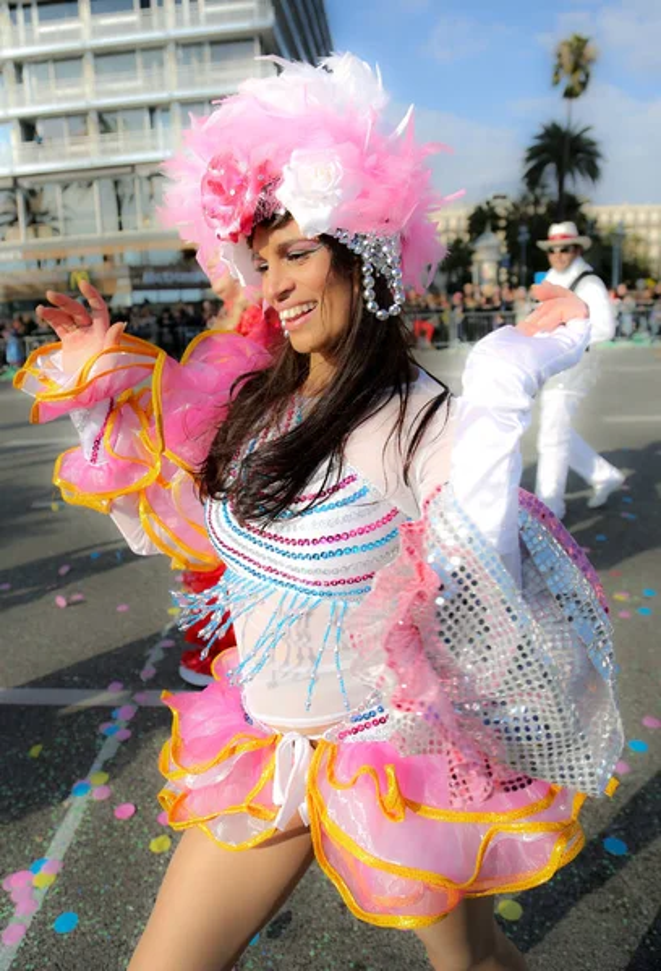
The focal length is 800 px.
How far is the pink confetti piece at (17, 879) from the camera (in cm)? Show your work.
Edge pixels: (1, 884), (33, 875)
Actual span ≈ 9.2 cm
Span in the image = sqrt((33 - 1)^2 + (884 - 875)^2) = 33 px
Distance from the camera = focal length * actual span / span in the image = 800 * 9.2 / 33 = 223.0 cm
